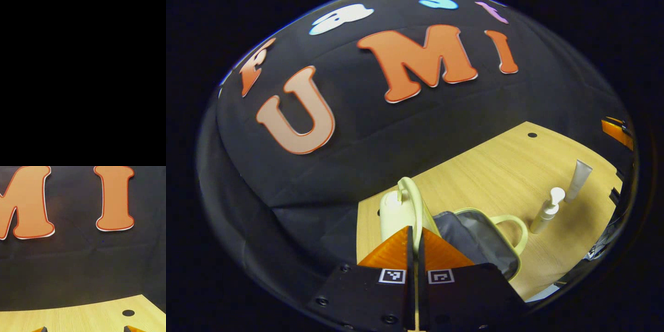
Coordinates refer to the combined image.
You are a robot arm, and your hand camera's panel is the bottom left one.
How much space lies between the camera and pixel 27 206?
0.497 metres

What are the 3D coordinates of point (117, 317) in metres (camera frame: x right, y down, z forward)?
(0.135, 0.303, 0.556)

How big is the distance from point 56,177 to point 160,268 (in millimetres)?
642

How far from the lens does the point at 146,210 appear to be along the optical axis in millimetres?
603

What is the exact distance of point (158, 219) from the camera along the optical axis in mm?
625

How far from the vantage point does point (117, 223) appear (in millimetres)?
589

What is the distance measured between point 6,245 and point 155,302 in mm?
789

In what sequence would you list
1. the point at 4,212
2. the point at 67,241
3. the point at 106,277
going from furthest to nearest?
the point at 106,277
the point at 67,241
the point at 4,212

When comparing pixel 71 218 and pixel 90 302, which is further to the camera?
pixel 90 302

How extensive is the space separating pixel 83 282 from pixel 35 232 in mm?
300

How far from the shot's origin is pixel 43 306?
0.643m

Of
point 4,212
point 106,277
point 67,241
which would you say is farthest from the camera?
point 106,277

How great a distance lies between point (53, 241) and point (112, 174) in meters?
0.361

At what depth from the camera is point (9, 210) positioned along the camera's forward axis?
0.487 m

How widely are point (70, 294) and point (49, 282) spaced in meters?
0.112

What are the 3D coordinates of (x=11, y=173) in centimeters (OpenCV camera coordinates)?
(-24.4, -30.1, 45.2)

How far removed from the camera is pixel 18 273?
1.881ft

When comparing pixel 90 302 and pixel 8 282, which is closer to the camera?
pixel 8 282

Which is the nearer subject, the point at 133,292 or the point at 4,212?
the point at 4,212

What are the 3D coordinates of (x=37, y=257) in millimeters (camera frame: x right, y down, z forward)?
(-168, 34, 568)

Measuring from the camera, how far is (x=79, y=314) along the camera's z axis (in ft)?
1.986

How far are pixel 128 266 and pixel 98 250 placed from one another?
6.42 inches

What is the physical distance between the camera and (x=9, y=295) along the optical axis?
0.596 meters
